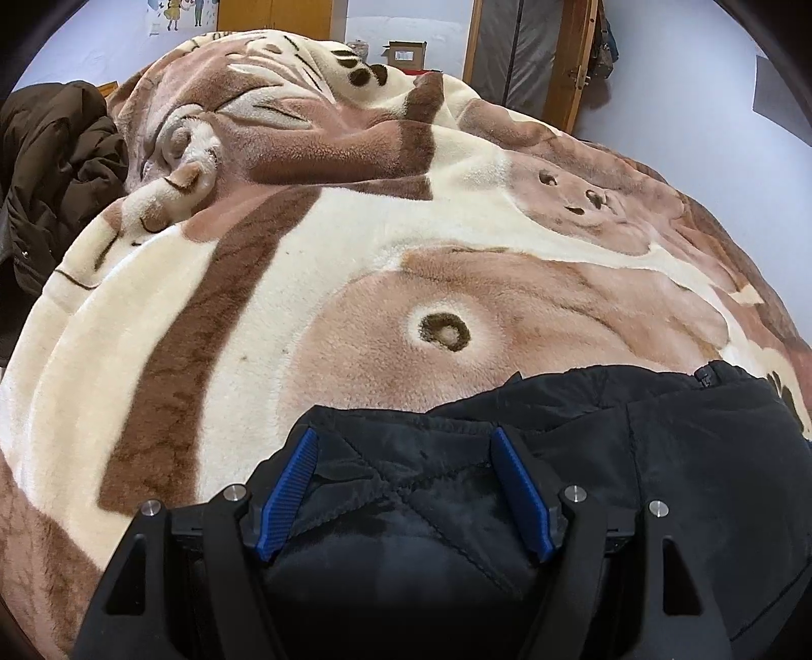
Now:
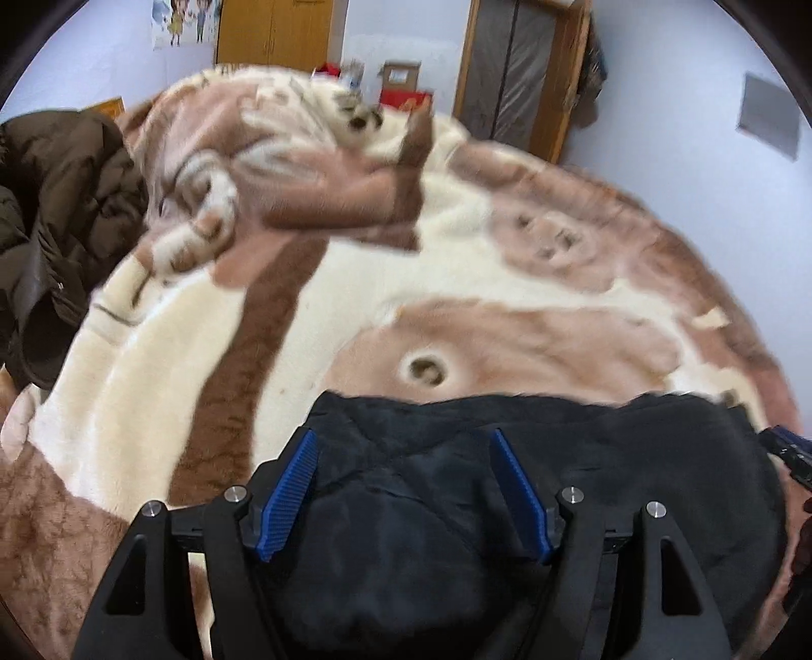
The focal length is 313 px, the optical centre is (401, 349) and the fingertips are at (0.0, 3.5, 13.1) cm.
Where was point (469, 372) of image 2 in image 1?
[499, 334]
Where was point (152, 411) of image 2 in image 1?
[93, 385]
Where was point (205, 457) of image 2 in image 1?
[142, 446]
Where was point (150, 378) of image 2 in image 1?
[98, 345]
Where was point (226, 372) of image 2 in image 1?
[180, 333]
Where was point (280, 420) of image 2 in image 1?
[239, 398]
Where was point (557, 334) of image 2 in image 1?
[600, 293]
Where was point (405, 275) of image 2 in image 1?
[411, 221]
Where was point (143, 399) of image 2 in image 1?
[86, 371]
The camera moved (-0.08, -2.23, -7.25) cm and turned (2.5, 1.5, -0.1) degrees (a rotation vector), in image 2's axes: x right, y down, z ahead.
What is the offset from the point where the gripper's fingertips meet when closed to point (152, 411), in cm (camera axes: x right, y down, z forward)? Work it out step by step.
Match in image 1: (93, 385)
Lens distortion: too large to triangulate
Estimated depth ≈ 19.7 cm
Right of the camera ≈ -21.0 cm
Down from the camera ≈ 5.2 cm
Offset = (right, down, depth) - fingertips = (-21.0, 5.2, 19.7) - (0.0, 3.5, 13.1) = (-21.0, 1.7, 6.6) cm
Would the fingertips close on that exact spot? no
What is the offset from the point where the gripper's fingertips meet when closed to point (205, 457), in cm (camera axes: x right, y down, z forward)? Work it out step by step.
Match in image 1: (142, 446)
Lens distortion: too large to triangulate
Estimated depth ≈ 18.7 cm
Right of the camera ≈ -14.4 cm
Down from the camera ≈ 7.9 cm
Offset = (right, down, depth) - fingertips = (-14.4, 7.9, 18.7) - (0.0, 3.5, 13.1) = (-14.4, 4.4, 5.6) cm
Would the fingertips close on that exact spot? no
